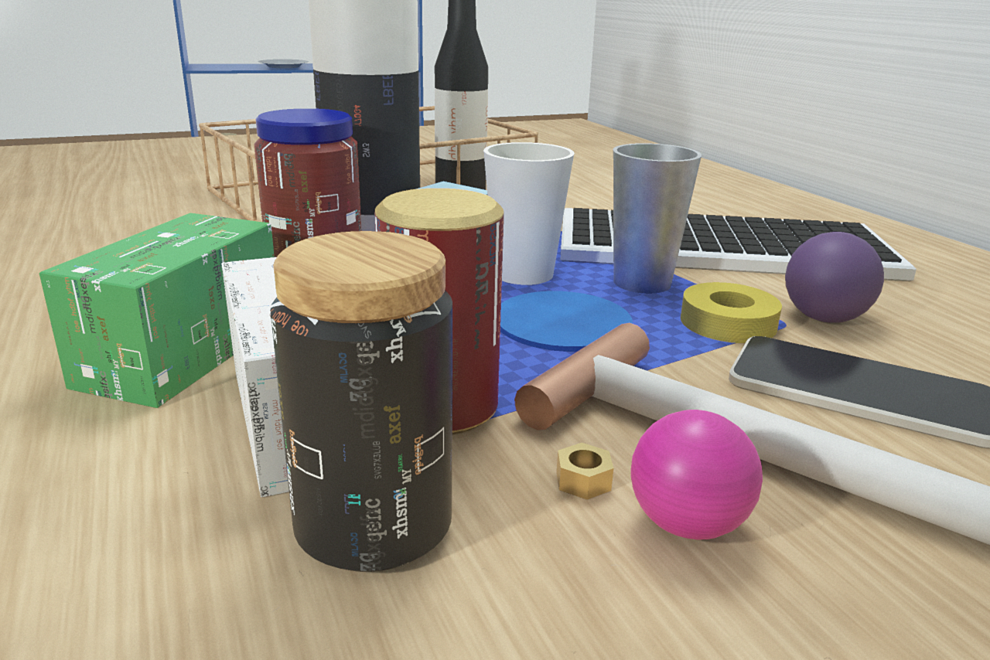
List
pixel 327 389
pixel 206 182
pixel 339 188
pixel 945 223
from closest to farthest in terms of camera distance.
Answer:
1. pixel 327 389
2. pixel 339 188
3. pixel 945 223
4. pixel 206 182

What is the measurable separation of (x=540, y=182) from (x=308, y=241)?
1.008ft

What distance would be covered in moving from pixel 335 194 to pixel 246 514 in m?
0.271

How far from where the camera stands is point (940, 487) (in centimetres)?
34.6

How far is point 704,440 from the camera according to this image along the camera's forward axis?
1.051ft

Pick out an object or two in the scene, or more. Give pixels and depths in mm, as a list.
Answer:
- ball [834,277]: 533 mm
- jar [307,174]: 537 mm

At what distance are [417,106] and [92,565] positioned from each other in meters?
0.454

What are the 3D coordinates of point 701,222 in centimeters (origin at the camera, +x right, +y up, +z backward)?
(20.0, 10.4, -74.2)

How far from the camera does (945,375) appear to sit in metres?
0.480

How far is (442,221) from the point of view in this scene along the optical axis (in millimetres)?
366

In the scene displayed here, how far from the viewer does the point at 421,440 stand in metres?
0.298

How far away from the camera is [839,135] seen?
906 millimetres

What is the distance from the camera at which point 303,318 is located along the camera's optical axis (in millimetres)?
276

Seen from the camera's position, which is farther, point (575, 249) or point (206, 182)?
point (206, 182)

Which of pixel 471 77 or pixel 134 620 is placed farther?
pixel 471 77

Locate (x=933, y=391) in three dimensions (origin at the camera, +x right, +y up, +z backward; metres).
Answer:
(0.264, -0.037, -0.461)

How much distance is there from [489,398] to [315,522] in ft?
0.452

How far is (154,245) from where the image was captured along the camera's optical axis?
46.6 cm
